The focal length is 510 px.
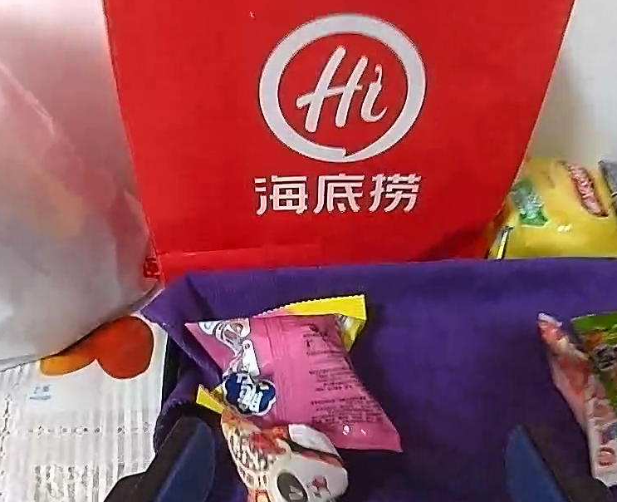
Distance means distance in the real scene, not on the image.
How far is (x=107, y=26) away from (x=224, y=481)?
23.6cm

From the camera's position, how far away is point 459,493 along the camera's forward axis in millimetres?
247

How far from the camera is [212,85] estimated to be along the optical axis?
23.9 cm

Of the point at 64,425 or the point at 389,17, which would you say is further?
the point at 64,425

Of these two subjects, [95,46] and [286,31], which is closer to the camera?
[286,31]

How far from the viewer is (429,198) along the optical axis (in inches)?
11.77

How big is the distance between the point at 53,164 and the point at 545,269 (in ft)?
1.077

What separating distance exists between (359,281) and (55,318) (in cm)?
19.5

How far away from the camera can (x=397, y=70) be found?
0.795 feet

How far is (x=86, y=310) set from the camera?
30.7 cm

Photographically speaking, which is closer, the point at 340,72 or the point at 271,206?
the point at 340,72

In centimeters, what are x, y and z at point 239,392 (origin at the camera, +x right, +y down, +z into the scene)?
(-3.5, 6.9, 24.5)

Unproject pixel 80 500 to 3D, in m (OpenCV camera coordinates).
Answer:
(-0.131, 0.135, 0.241)

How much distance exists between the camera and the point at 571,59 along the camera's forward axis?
37.9cm

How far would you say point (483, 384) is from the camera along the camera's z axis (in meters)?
0.298

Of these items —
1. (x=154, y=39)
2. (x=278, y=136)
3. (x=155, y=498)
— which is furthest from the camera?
(x=278, y=136)

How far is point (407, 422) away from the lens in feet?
0.917

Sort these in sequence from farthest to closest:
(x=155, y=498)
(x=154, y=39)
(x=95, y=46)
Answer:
(x=95, y=46), (x=154, y=39), (x=155, y=498)

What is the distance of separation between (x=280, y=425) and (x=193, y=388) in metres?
0.062

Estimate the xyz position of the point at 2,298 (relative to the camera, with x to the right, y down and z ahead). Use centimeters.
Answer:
(-17.2, 2.3, 24.8)

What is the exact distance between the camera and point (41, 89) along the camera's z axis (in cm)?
32.8

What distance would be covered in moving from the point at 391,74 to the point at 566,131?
10.78 inches

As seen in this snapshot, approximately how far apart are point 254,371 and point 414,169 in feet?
0.466
